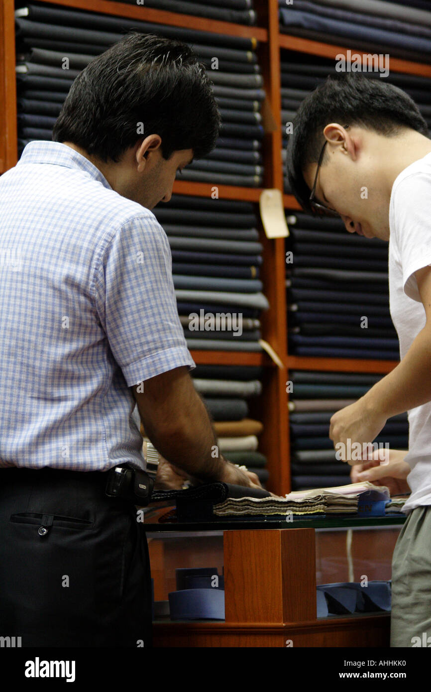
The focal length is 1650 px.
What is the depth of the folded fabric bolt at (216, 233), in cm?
510.9
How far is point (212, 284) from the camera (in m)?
5.055
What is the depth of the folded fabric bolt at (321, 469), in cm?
523.0
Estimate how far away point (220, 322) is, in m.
5.086
